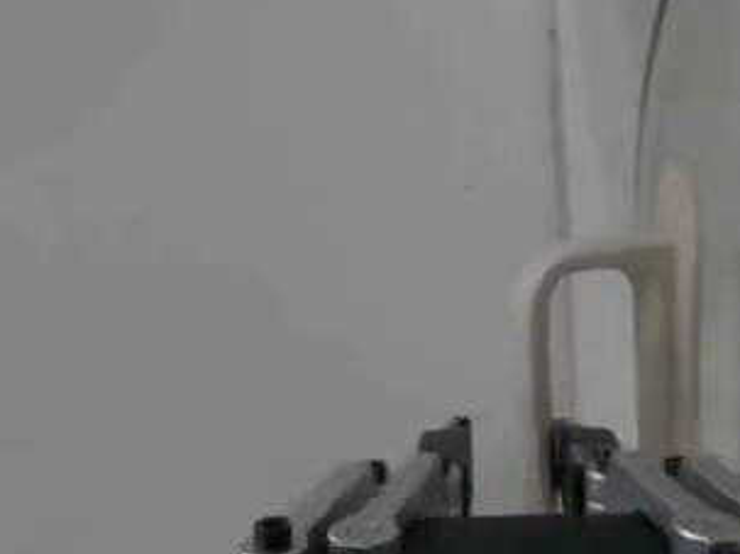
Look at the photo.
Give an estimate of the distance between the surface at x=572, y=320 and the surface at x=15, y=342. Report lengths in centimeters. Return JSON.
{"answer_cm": 41}
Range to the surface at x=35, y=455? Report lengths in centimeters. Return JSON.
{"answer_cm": 65}
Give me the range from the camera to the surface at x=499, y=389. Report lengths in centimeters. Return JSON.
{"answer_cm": 61}
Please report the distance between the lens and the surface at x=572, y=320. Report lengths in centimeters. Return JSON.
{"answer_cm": 58}
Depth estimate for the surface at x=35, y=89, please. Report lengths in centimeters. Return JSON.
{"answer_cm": 60}
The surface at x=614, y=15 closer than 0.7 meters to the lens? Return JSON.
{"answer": true}
